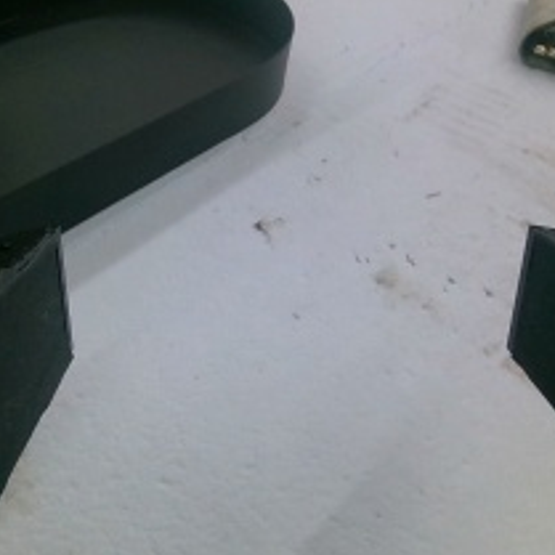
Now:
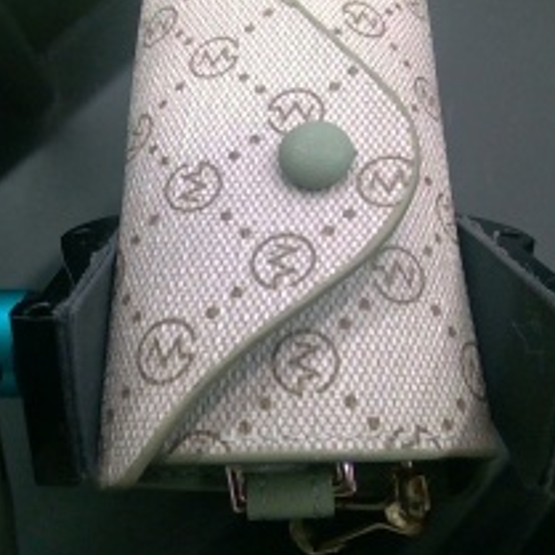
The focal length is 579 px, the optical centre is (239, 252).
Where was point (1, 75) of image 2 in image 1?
out of view
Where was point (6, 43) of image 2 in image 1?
out of view
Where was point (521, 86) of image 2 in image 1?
[177, 76]
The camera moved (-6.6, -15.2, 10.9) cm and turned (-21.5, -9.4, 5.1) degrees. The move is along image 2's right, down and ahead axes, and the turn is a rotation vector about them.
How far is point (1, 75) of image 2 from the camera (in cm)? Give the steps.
Same point in image 1: out of view, so can't triangulate
Depth by eye ≈ 12.8 cm
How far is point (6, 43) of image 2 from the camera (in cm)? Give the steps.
Same point in image 1: out of view, so can't triangulate
Depth by eye ≈ 12.4 cm
